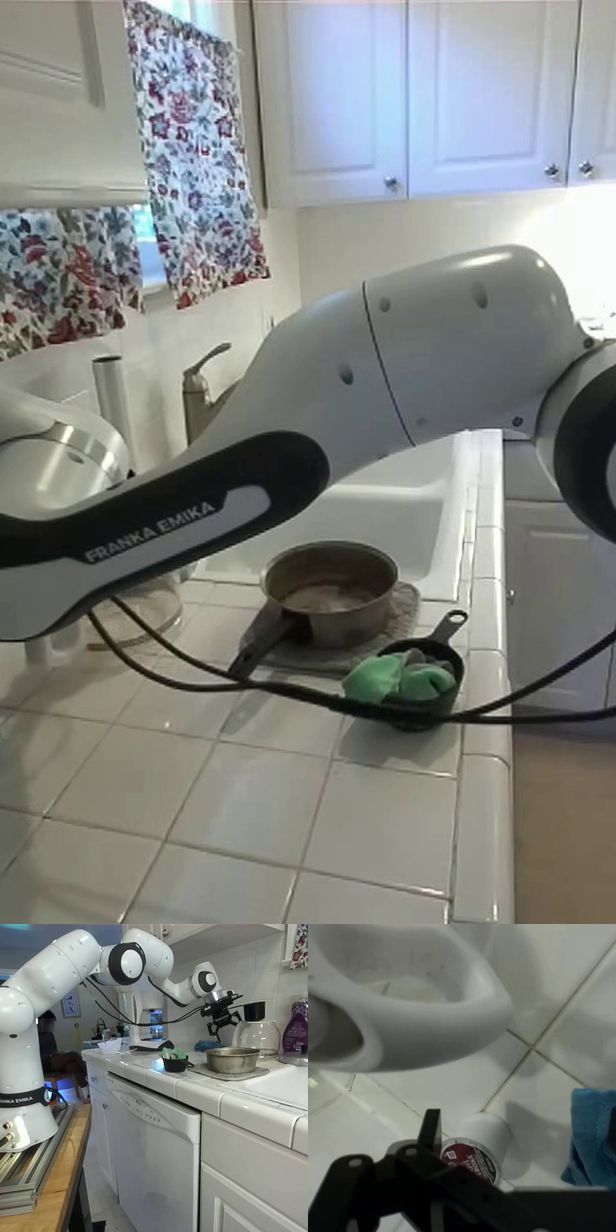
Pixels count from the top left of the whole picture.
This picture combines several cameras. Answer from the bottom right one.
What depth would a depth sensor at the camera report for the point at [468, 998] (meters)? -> 0.153 m
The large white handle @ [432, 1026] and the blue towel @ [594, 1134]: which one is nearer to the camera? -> the large white handle
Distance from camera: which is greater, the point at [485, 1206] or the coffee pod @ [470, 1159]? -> the coffee pod @ [470, 1159]
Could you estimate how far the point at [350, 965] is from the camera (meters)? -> 0.111 m
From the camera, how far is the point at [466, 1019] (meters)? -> 0.117 m
